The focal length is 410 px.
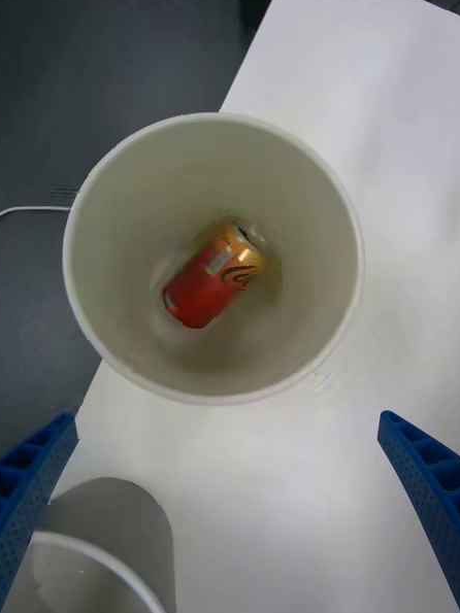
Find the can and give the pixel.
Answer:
(214,275)

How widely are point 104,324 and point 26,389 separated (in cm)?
106.1

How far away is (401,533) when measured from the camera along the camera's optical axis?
49.1 centimetres

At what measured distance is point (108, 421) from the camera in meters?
0.481

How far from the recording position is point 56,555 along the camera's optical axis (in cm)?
44.5

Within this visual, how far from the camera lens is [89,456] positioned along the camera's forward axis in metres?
0.472

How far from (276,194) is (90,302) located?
0.188m

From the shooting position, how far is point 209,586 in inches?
18.16

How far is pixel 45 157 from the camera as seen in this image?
4.323 feet

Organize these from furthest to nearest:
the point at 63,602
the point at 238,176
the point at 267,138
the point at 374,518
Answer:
the point at 374,518 > the point at 63,602 > the point at 238,176 > the point at 267,138

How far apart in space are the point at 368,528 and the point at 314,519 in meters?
0.069

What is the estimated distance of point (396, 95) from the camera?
0.574m

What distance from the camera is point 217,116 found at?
11.70 inches

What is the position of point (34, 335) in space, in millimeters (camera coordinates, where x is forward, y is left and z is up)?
(1223, 592, -87)

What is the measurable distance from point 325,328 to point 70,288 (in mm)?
182

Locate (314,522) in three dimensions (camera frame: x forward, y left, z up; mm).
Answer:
(485, -101, -262)

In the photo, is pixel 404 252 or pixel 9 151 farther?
pixel 9 151

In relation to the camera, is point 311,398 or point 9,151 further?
point 9,151
